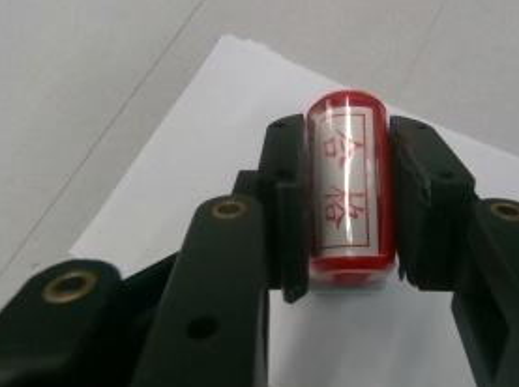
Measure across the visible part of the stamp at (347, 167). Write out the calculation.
True size ≈ 5.1 cm
Endpoints: (345, 90), (351, 284)
Apparent size = √((351 - 345)² + (284 - 90)²) = 194 px
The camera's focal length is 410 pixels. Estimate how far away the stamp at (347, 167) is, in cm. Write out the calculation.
Distance = focal length × true size / apparent size = 410 × 5.1 / 194 = 10.8 cm
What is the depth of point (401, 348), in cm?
12.9
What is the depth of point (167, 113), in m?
0.154
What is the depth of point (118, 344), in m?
0.062
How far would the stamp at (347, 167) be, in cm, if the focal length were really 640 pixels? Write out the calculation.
Distance = focal length × true size / apparent size = 640 × 5.1 / 194 = 16.8 cm
